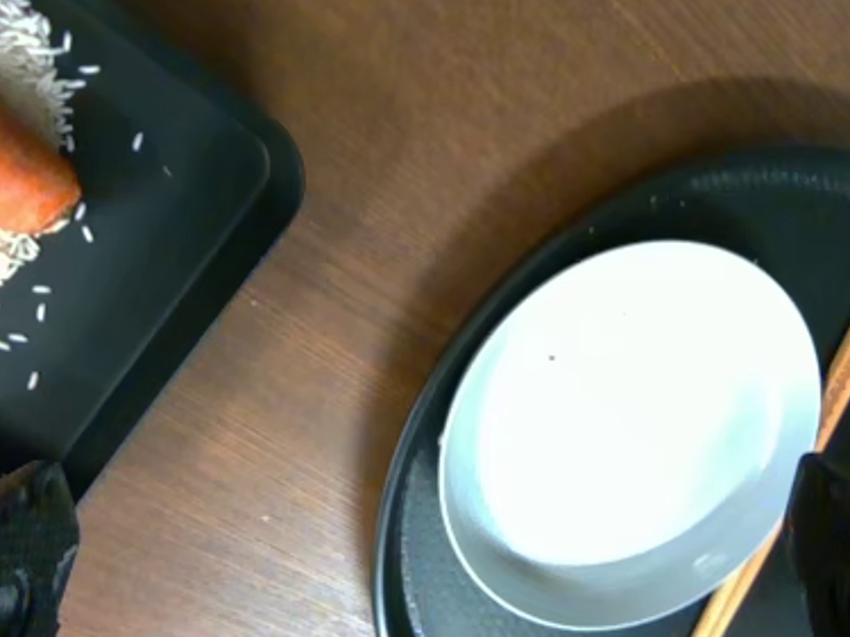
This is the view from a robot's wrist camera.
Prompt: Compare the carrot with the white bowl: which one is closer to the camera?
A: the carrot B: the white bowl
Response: A: the carrot

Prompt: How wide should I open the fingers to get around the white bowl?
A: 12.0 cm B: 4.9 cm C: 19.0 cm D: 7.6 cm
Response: C: 19.0 cm

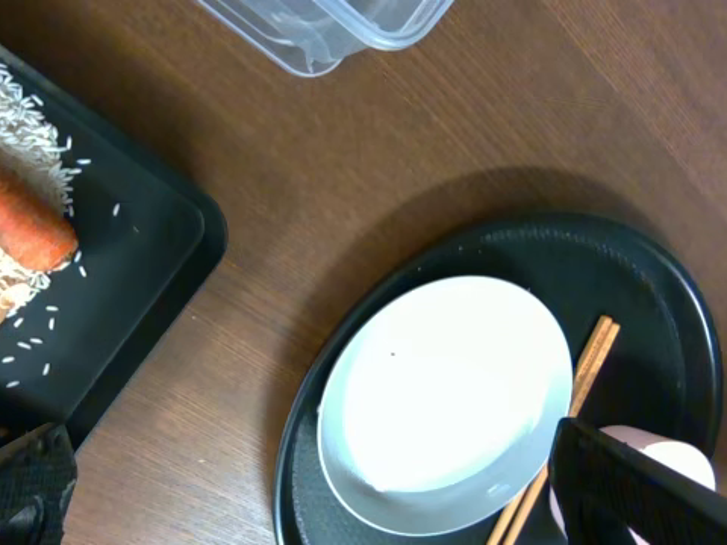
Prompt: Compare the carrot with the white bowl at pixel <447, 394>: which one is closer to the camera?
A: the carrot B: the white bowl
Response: A: the carrot

